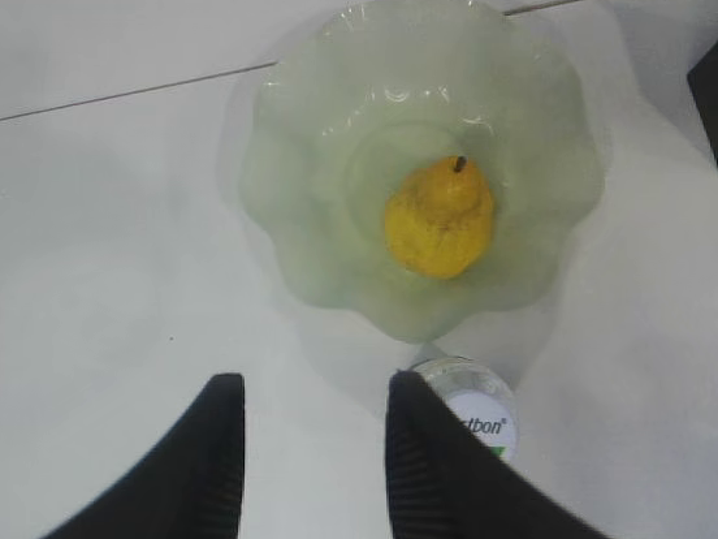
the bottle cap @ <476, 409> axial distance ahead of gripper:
10.3cm.
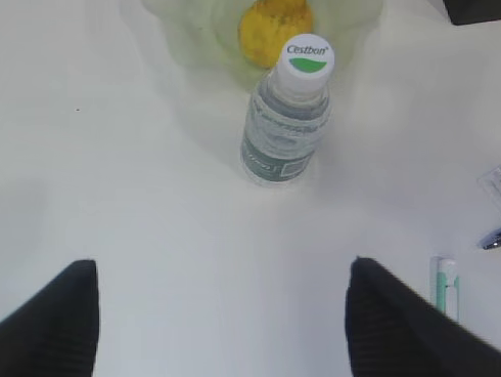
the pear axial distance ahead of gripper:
34.8cm.
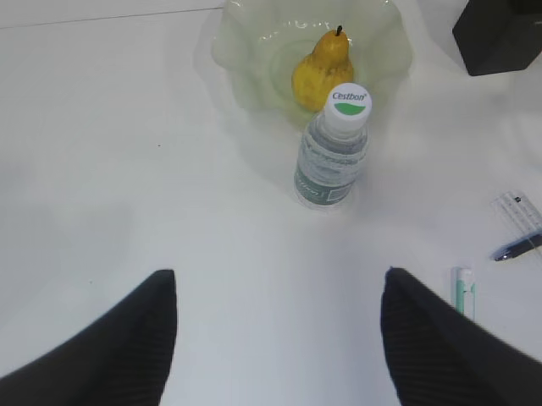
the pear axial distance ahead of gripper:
34.7cm.
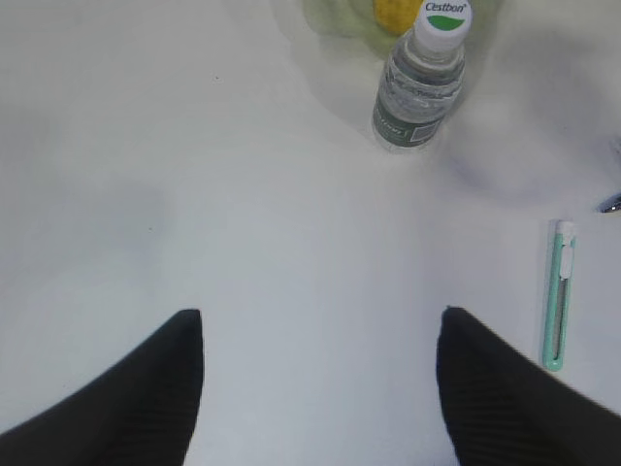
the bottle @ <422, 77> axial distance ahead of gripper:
24.0cm.
